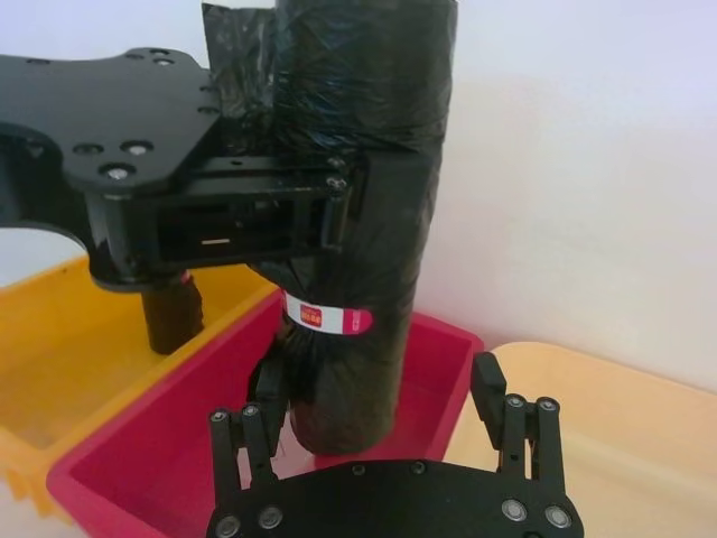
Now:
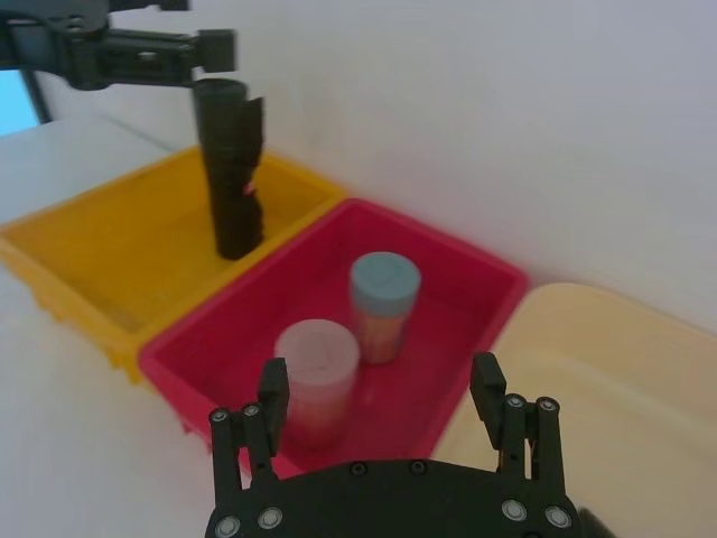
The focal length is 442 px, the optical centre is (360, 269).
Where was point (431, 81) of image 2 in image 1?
hidden
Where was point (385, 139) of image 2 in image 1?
hidden
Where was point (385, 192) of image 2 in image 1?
hidden
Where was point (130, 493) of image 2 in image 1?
out of view
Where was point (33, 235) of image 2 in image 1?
out of view
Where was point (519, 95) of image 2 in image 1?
[490, 157]
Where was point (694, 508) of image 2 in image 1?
out of view
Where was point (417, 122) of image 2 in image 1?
hidden
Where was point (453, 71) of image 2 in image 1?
hidden
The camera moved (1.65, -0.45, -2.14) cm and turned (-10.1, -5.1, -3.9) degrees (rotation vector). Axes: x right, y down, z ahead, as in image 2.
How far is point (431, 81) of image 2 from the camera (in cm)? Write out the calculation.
In image 1: hidden, so can't triangulate
Estimated depth: about 35.0 cm
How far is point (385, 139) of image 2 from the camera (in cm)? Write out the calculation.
In image 1: hidden, so can't triangulate
Estimated depth: about 40.3 cm
